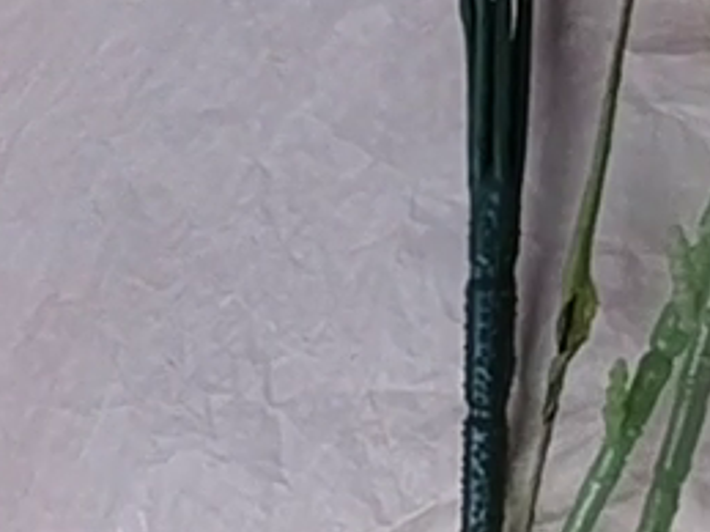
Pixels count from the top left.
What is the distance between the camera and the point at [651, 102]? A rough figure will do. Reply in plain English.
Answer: 6 inches.
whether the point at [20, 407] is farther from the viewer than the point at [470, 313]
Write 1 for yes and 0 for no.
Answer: 1
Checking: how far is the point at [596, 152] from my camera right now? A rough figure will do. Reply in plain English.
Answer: Around 6 inches.
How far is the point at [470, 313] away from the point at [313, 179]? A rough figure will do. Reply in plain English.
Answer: Straight line: 2 inches.
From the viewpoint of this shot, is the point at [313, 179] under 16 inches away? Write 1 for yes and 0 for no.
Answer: 1
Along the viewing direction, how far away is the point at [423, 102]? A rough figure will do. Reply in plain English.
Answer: Around 7 inches.
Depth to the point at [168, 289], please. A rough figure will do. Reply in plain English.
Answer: Approximately 8 inches.
